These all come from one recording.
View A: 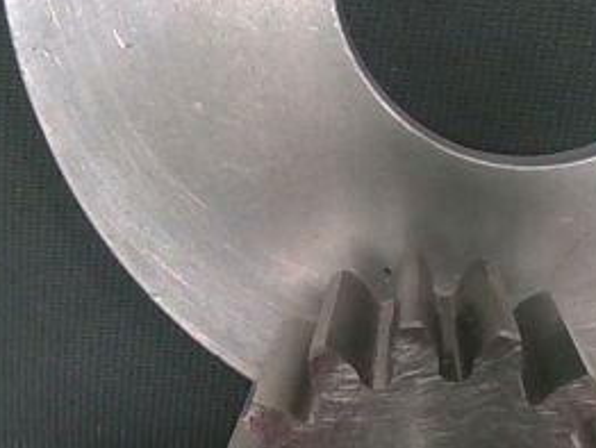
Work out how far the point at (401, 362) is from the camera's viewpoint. 7.6 centimetres
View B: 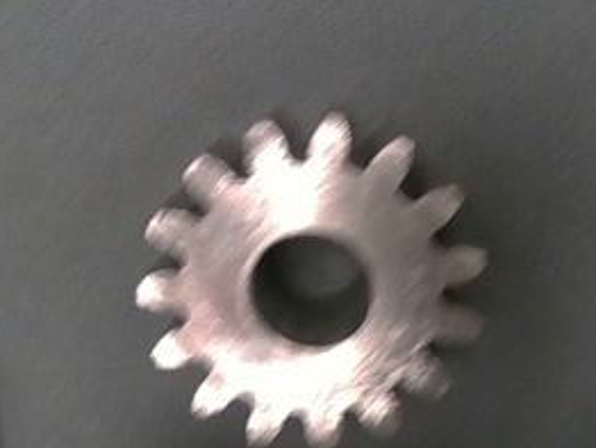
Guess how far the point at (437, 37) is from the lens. 12.5 centimetres
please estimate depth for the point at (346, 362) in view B 12.6 centimetres
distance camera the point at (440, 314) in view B 12.6 centimetres
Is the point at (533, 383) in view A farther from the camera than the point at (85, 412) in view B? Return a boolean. false
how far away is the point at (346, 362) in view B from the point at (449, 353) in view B 1.7 centimetres
